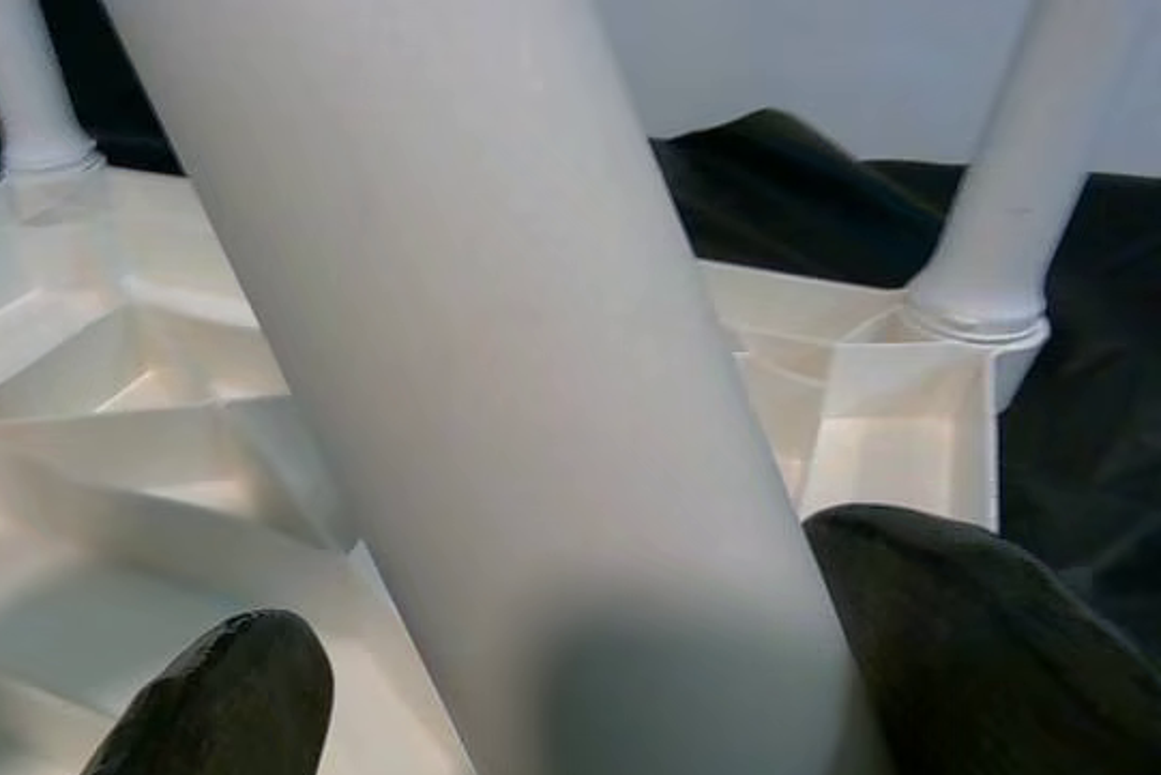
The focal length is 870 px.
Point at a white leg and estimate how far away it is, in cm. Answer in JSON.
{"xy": [428, 181], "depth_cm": 7.0}
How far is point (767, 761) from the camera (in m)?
0.073
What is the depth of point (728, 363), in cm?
8.2
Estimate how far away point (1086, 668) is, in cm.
6.1
